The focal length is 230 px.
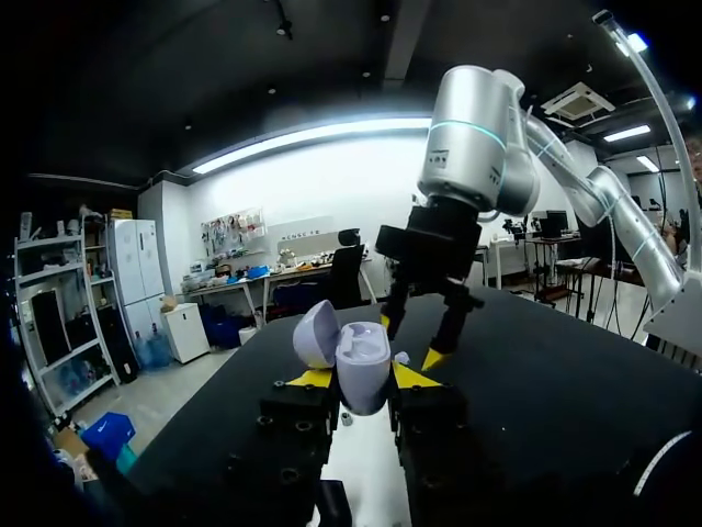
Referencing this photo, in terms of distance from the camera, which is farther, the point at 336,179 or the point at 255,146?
the point at 336,179

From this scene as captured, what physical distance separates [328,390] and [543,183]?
453.7 centimetres

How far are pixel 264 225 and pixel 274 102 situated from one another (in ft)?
5.851

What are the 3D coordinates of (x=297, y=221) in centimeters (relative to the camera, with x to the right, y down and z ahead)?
(-95.4, -75.9, 302.4)

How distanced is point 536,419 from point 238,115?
3.739m

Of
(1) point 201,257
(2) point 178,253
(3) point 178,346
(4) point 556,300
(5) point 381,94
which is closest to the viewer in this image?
(3) point 178,346

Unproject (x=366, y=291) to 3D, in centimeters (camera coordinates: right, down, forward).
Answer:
(-0.4, 19.8, 306.5)

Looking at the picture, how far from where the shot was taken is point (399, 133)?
2.953 m

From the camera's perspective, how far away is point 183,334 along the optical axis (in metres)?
1.911

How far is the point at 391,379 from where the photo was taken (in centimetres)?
10.1

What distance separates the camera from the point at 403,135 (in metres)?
2.955

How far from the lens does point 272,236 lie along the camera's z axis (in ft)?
9.925

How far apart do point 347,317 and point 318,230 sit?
2.640 meters

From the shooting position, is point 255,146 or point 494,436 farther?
point 255,146

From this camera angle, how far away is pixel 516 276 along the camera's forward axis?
10.852 feet

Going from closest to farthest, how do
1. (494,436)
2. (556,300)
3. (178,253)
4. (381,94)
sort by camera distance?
(494,436) < (556,300) < (381,94) < (178,253)

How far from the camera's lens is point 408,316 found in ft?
1.738

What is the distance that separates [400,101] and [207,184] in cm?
320.9

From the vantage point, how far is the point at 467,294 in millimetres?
220

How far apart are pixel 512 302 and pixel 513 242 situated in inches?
100.58

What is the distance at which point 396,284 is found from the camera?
306mm

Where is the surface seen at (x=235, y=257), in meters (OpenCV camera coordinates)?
(-1.951, -0.282, 3.025)

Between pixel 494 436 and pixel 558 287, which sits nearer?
pixel 494 436
